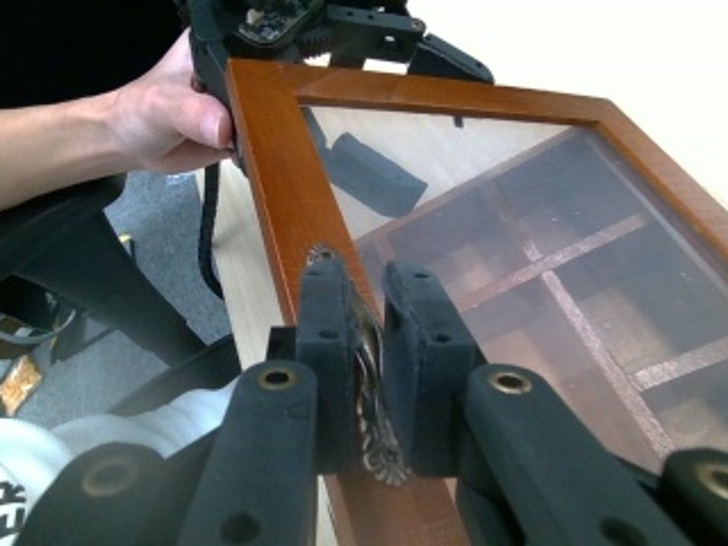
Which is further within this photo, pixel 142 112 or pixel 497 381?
pixel 142 112

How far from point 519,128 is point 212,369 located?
16.36 inches

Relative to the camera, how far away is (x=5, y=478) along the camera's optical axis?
32.4 cm

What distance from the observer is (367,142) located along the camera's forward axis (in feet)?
0.64

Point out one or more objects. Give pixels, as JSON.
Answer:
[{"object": "small brass latch", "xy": [367, 394]}]

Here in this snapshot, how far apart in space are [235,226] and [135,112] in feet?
0.54

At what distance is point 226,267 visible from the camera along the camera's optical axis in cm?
39.9

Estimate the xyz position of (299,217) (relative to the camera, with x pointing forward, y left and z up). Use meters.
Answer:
(0.156, 0.021, 0.018)

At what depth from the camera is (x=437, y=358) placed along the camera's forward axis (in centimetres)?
8.0

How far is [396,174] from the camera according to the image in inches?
7.55

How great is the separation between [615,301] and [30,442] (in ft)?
1.31

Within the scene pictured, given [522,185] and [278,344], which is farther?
[522,185]

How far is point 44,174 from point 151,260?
1.41 meters

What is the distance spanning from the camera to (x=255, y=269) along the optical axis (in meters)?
0.39

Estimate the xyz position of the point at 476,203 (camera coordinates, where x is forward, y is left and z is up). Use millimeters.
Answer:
(199, -44, 27)

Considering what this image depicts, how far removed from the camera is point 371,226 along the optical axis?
174 mm

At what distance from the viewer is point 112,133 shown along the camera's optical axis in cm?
28.6

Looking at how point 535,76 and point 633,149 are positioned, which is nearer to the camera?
point 633,149
